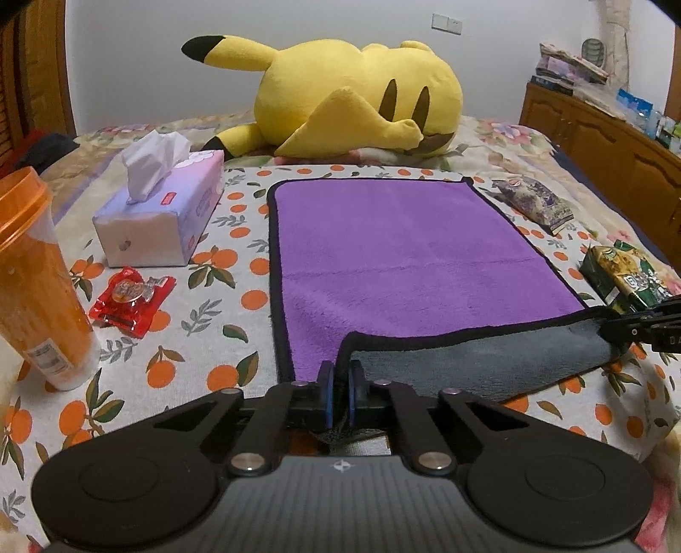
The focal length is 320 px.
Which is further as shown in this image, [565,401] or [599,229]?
[599,229]

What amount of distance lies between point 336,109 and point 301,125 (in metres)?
0.089

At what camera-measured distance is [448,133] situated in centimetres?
52.1

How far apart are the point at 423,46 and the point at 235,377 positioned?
683 millimetres

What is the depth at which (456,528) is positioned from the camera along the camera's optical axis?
0.039 meters

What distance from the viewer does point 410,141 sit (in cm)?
48.3

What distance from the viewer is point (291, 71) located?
0.417 m

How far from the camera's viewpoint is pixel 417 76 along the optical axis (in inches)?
17.86

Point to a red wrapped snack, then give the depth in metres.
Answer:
(132, 298), 0.204 metres

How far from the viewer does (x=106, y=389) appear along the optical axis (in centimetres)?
16.0

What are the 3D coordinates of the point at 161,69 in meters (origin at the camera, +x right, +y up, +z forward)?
(-0.899, 1.105, 1.064)

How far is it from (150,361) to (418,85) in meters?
0.563

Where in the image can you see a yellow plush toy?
[353, 98]

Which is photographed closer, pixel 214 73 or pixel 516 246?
pixel 516 246

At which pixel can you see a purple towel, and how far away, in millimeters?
[404, 255], 286 millimeters

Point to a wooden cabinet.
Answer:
(605, 145)

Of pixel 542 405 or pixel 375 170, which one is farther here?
pixel 375 170

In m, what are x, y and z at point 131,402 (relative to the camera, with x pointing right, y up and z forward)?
(-0.133, -0.068, 0.158)

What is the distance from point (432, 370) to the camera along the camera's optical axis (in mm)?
176

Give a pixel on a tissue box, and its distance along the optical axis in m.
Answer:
(162, 213), 0.220 m

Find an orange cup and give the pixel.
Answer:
[34,277]

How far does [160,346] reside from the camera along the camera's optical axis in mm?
193

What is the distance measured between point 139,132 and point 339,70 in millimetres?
542
